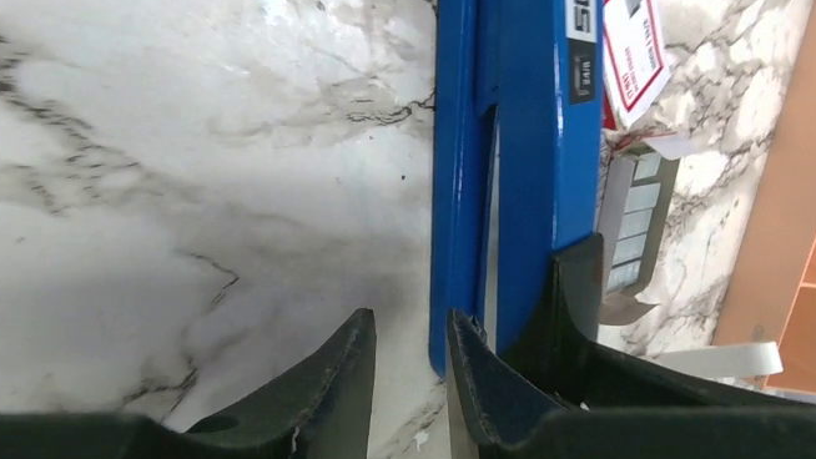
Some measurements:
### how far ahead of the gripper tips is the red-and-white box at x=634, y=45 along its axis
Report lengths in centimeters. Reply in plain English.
9.6 centimetres or so.

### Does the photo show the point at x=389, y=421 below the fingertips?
Yes.

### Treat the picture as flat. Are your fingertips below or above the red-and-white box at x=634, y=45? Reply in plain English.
In the picture, the fingertips are below the red-and-white box at x=634, y=45.

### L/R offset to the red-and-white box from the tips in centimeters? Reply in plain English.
Best guess: 7.8 centimetres to the right.

